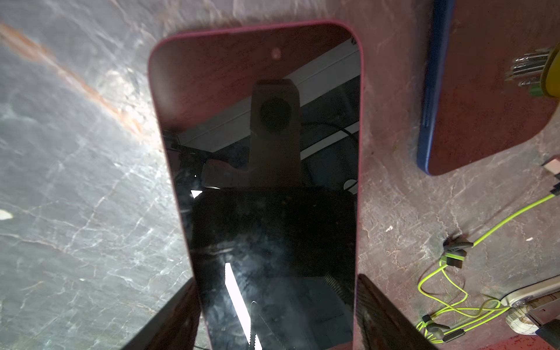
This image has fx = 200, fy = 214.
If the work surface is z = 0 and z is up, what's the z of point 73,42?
Measured up from the work surface, point 73,42 is at 0.0 cm.
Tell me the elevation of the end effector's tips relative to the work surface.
The fingertips are 3.4 cm off the work surface.
